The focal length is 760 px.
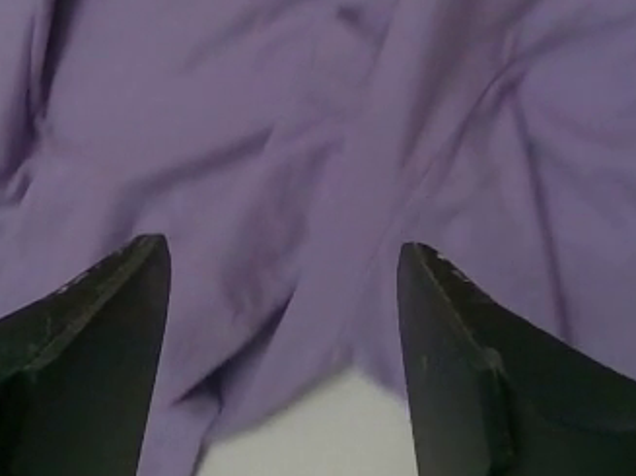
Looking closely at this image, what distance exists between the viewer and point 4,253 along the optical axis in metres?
0.460

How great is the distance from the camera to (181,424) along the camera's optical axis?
1.259 ft

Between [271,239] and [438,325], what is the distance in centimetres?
25.3

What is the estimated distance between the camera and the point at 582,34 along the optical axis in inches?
11.55

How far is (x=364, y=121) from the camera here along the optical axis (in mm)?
340

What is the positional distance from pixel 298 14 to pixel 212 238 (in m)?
0.117

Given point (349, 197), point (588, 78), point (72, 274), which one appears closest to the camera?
point (588, 78)

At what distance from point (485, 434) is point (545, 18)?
0.254 m

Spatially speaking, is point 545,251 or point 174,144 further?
point 174,144

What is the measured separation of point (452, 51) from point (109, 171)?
20.1 cm

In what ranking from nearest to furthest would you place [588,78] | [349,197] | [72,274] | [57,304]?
[57,304] < [588,78] < [349,197] < [72,274]

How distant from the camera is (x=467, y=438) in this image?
0.309ft

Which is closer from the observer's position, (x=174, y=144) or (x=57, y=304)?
(x=57, y=304)

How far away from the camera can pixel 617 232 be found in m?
0.284

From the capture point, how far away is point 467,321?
0.102 m

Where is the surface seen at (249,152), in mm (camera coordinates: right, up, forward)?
(-33, 42, 370)

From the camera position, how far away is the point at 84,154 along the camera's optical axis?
0.431m

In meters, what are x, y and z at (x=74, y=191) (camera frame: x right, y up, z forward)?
(-0.137, 0.027, 0.427)

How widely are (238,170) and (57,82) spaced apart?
0.514 feet

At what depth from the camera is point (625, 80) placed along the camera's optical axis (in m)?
0.285

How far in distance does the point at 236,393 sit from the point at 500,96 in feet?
0.599

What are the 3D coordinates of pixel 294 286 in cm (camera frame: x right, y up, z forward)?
(-1.1, -2.2, 35.5)
